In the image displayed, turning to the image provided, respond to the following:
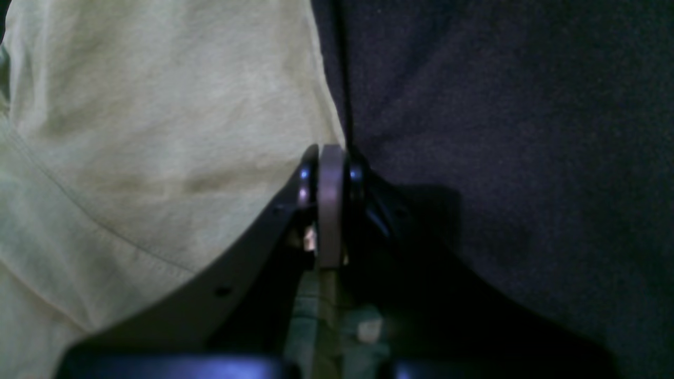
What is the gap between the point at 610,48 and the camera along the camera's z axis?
0.099m

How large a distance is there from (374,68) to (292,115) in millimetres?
41

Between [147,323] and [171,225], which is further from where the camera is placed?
[171,225]

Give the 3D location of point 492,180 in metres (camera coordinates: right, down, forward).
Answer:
(0.061, -0.004, 0.115)

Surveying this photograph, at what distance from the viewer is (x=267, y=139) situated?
0.127 metres

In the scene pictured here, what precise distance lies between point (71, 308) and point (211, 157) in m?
0.106

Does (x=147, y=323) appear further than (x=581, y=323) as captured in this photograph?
No

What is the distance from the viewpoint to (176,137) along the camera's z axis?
0.142 metres

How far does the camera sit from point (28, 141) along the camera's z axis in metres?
0.149

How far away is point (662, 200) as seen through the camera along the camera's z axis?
0.104m

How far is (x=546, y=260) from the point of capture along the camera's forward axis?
11.5 cm

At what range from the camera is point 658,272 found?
108 millimetres

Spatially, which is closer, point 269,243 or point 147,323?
point 147,323

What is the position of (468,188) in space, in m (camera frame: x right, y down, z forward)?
(0.053, -0.001, 0.117)

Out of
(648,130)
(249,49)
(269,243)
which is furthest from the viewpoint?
(249,49)

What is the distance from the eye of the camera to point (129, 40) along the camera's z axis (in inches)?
5.75

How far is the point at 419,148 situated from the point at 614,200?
0.074 metres

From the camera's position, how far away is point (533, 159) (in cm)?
11.0

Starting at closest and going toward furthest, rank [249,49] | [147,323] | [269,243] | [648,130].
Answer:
[147,323]
[269,243]
[648,130]
[249,49]

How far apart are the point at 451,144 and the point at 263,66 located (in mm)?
92

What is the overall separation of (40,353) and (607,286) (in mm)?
265

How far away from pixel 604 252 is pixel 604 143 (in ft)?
0.139

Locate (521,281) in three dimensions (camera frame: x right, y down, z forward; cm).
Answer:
(7.6, 3.8, 11.8)
